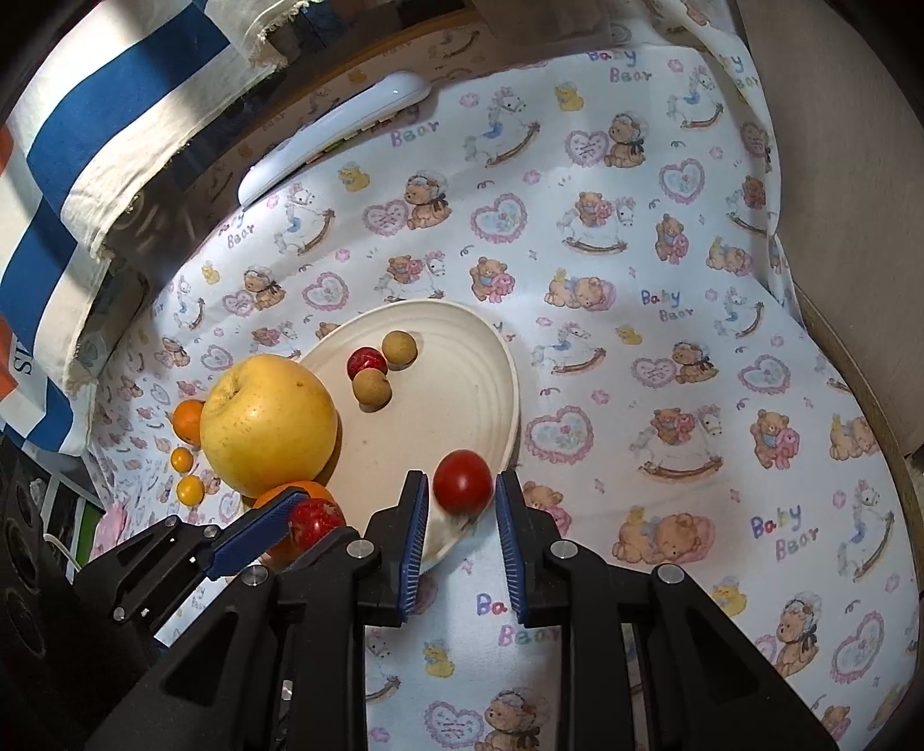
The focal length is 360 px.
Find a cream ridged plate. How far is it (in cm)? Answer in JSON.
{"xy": [497, 371], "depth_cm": 19.1}
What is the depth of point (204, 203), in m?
0.262
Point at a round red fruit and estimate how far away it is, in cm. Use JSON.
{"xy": [462, 482], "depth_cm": 12.7}
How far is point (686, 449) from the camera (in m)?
0.147
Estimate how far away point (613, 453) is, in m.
0.162
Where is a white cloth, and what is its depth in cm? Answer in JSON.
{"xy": [664, 244], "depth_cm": 19.6}
